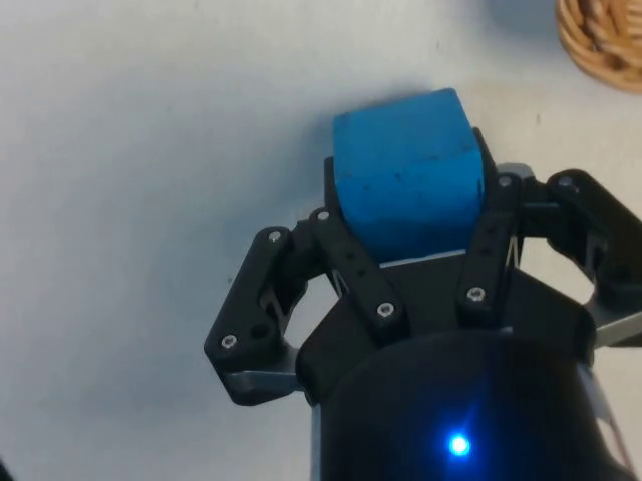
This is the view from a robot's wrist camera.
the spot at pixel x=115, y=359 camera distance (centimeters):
35.7
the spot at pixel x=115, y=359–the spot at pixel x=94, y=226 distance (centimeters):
9.6
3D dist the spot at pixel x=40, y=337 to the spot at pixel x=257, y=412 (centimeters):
13.6
